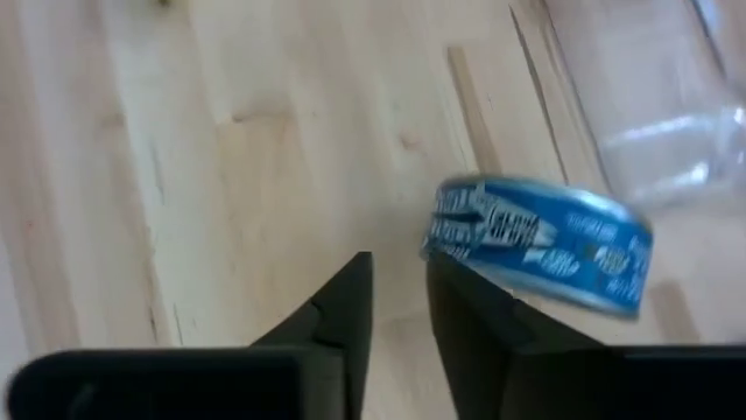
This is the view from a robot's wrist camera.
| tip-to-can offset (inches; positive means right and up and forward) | (1.8, 0.2, 0.4) |
